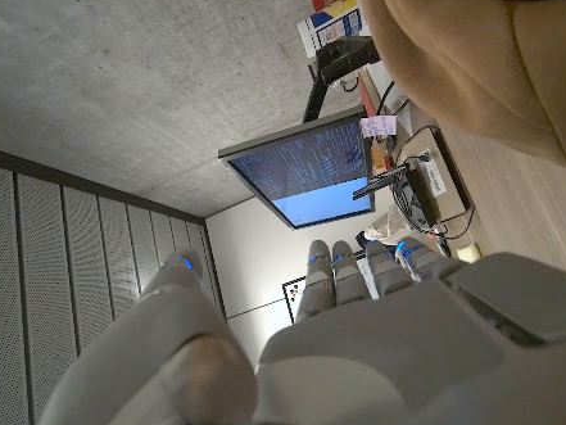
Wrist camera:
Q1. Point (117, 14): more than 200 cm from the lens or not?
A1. no

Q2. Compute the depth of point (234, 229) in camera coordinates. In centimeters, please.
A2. Estimated at 263.7 cm.

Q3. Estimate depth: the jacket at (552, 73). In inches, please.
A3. I'd estimate 4.1 in.

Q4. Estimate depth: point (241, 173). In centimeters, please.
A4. I'd say 82.1 cm.

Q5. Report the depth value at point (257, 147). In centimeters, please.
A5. Roughly 70.8 cm.

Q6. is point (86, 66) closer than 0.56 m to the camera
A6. no

